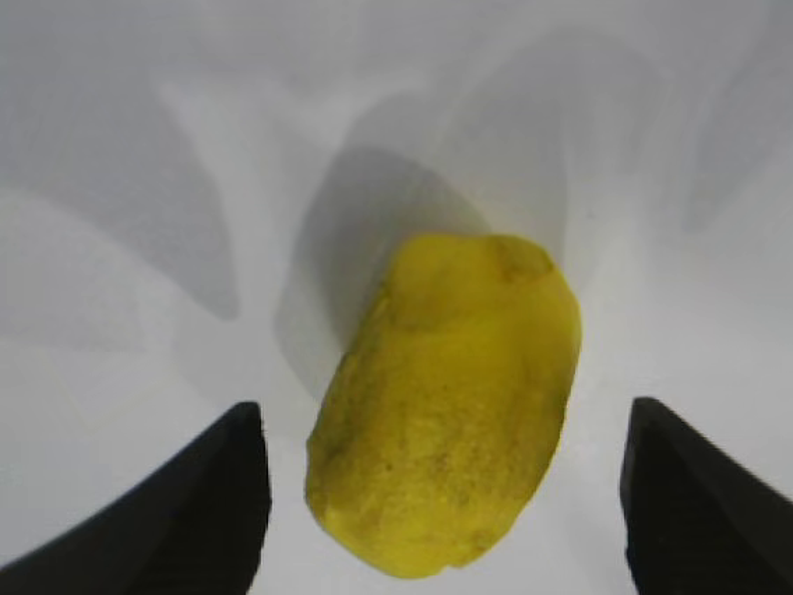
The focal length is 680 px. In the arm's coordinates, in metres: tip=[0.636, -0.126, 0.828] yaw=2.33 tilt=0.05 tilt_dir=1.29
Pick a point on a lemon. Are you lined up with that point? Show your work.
Lemon: at (446, 402)
Where the gripper would land: (443, 447)
Gap right in the image ≈ 0.000 m
Gap up in the image ≈ 0.011 m
Image right, in the arm's axes = (cos(yaw), sin(yaw)) = (cos(2.33), sin(2.33)) = (-0.688, 0.725)
Image up, in the arm's axes = (-sin(yaw), cos(yaw)) = (-0.725, -0.688)
Move = gap right × image right + gap up × image up = 0.000 × (-0.688, 0.725) + 0.011 × (-0.725, -0.688) = (-0.008, -0.008) m
Goal = tip + move = (0.636, -0.126) + (-0.008, -0.008) = (0.628, -0.134) m
Length of the move = √((-0.008)² + (-0.008)²) = 0.011 m
Lined up (within 0.02 m)? 0.011 < 0.02, so yes
